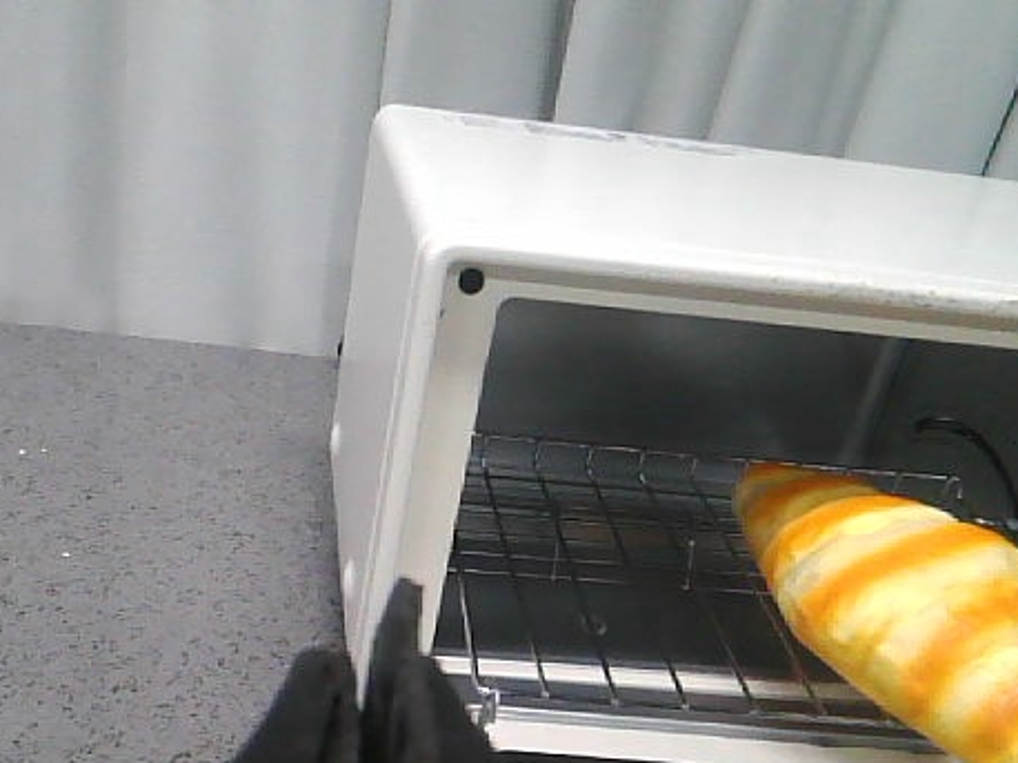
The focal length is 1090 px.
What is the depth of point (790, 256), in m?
0.330
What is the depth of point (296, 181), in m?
0.705
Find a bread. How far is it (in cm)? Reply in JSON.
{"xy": [912, 599], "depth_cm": 35.2}
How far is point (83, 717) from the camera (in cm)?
41.1
